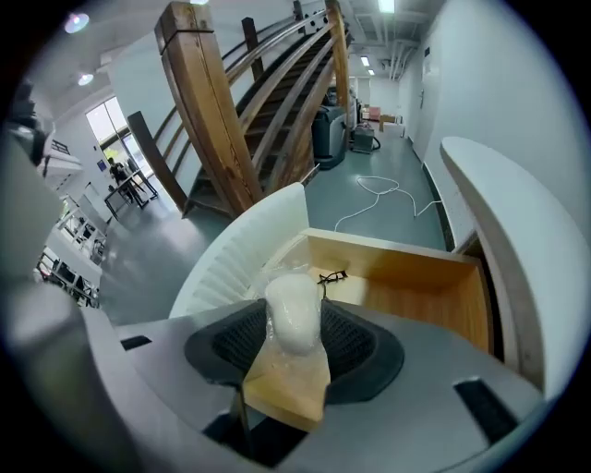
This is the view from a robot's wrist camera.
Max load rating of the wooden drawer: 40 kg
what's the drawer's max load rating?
40 kg
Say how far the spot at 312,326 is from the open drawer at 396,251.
About 16.0 centimeters, straight-line.
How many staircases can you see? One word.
One
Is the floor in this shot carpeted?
No, it's smooth and grey
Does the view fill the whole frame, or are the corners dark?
Corners are dark, fisheye-style
